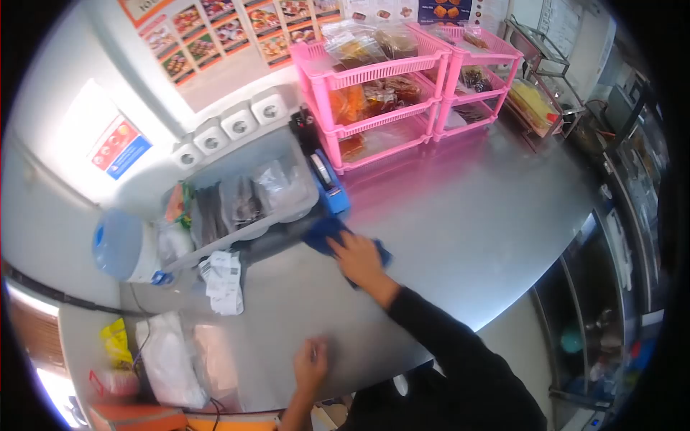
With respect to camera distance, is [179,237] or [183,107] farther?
[179,237]

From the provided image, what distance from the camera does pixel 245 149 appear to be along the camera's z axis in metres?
0.650

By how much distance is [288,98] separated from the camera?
547 millimetres

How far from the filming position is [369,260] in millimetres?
462

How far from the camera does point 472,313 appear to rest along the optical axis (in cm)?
49.1

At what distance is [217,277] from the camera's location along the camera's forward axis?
0.511 m

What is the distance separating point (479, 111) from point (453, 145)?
0.563ft

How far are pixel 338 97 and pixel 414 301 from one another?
471 millimetres

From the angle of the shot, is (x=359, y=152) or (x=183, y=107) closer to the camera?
(x=183, y=107)

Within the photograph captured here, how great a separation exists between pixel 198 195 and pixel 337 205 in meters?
0.449

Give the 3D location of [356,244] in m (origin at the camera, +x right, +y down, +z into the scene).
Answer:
(0.040, 0.053, 0.479)

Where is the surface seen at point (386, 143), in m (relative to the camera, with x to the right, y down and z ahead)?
(0.149, -0.235, 0.644)

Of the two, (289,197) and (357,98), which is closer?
(357,98)

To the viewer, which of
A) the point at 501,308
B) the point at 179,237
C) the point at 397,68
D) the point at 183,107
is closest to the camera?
the point at 397,68

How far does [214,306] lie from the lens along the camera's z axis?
48.3 cm

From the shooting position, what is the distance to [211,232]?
0.556 meters

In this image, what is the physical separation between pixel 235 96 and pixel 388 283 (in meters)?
0.558

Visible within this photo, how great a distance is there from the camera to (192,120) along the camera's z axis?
43.4 centimetres

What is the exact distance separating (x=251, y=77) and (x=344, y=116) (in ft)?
0.818

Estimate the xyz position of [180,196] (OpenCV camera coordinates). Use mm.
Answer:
(-466, -69, 532)

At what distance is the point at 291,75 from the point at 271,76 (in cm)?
5.1

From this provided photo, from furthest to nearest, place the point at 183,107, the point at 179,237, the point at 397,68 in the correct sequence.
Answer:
1. the point at 179,237
2. the point at 183,107
3. the point at 397,68

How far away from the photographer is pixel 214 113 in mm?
456
